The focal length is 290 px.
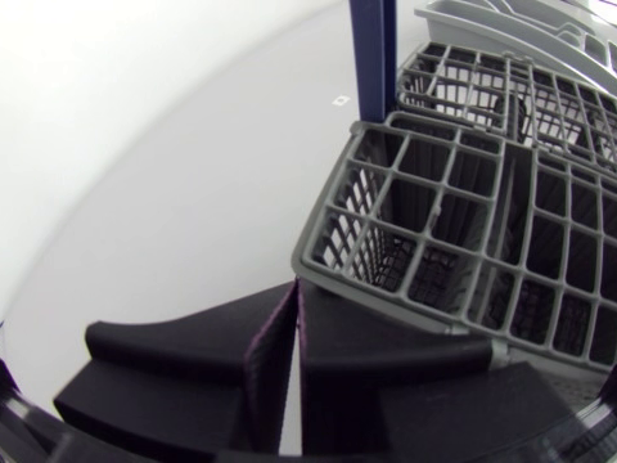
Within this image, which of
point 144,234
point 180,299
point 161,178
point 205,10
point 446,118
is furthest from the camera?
point 205,10

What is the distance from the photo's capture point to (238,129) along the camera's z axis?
1.090 feet

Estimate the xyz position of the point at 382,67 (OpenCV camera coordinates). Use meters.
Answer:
(0.026, -0.057, 0.087)

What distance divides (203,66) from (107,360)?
1.700ft

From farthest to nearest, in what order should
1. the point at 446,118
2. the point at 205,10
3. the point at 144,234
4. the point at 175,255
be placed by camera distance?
the point at 205,10
the point at 144,234
the point at 175,255
the point at 446,118

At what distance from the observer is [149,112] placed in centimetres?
40.6

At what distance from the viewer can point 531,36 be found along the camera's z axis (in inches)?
9.52

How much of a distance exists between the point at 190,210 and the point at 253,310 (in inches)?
9.50

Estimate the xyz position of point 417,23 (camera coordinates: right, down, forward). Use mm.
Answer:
(188, -351, 380)

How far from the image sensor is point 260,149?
0.301m

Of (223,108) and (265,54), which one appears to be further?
(265,54)

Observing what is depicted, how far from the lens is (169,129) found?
1.284ft

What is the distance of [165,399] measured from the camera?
3.4 centimetres

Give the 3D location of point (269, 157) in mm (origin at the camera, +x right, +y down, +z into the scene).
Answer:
(-40, -75, 290)

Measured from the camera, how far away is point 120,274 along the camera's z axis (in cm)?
26.9

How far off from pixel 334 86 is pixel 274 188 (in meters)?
0.163

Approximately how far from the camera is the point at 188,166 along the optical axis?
325 millimetres

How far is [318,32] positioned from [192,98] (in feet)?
0.828

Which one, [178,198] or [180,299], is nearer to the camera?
[180,299]

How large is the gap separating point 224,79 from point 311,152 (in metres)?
0.273

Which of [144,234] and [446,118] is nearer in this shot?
[446,118]

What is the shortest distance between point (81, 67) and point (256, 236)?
375 mm

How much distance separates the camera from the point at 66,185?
0.352 meters
